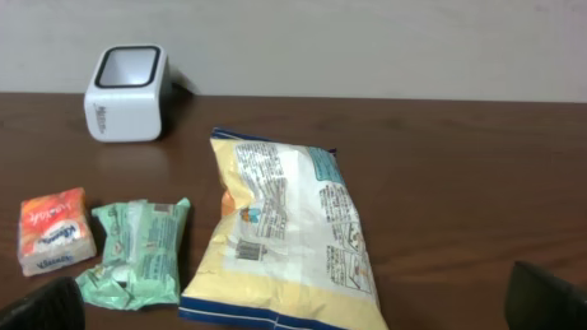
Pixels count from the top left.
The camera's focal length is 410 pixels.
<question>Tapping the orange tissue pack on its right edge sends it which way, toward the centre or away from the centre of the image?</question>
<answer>away from the centre</answer>
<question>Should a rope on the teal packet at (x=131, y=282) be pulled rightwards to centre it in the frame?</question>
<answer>yes</answer>
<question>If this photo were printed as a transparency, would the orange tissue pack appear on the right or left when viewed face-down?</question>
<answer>right</answer>
